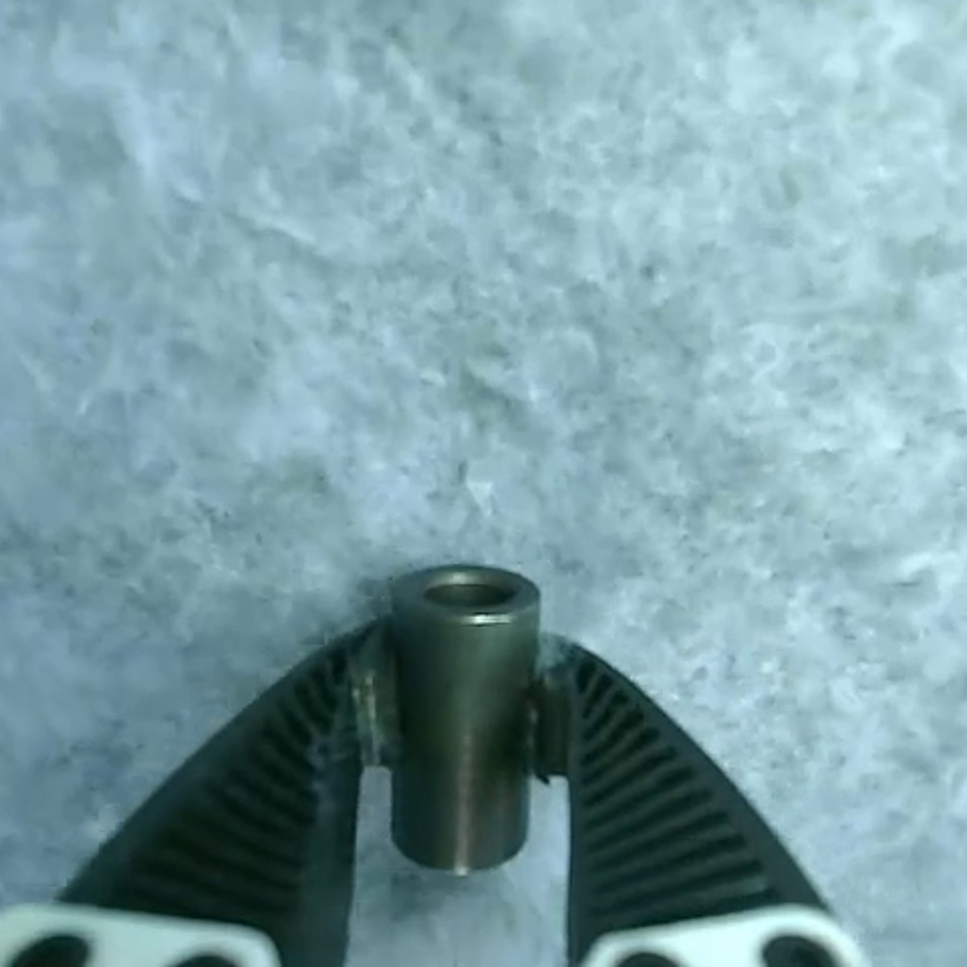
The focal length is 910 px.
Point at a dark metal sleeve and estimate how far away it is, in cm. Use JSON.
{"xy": [466, 623], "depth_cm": 10.6}
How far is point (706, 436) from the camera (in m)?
0.12
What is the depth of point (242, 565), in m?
0.13
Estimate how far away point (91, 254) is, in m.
0.11
